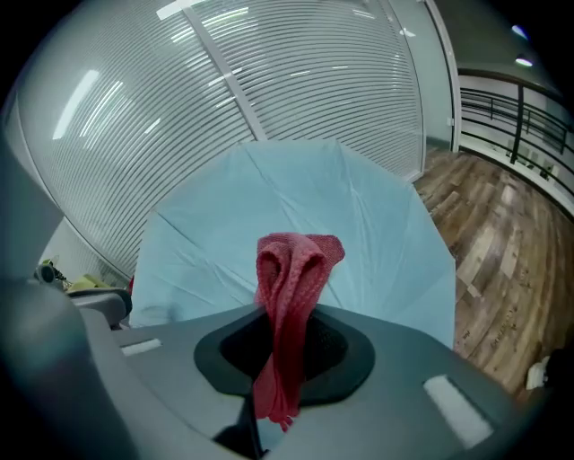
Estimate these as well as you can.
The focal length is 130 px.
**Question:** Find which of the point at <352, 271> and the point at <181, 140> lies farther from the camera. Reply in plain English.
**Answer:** I'd go with the point at <181, 140>.

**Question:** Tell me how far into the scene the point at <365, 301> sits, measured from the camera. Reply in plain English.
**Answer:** Close to 11.9 centimeters.

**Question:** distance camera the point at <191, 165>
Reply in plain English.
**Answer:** Around 42.4 centimeters.

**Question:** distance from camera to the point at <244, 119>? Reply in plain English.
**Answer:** It's 39.5 centimeters away.

